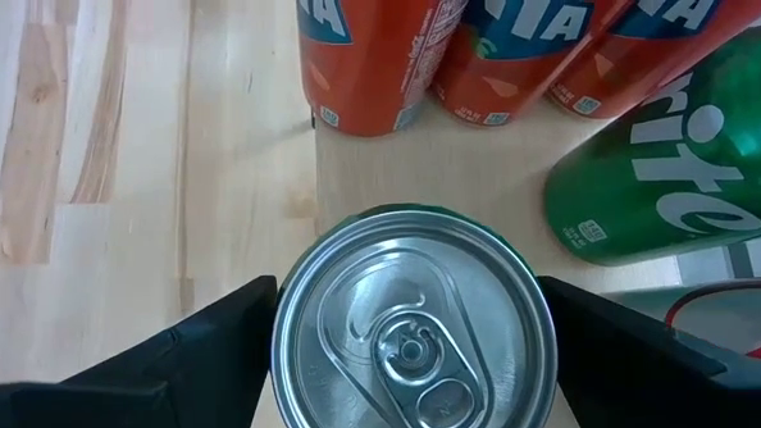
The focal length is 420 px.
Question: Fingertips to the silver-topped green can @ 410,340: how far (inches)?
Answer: 0.9 in

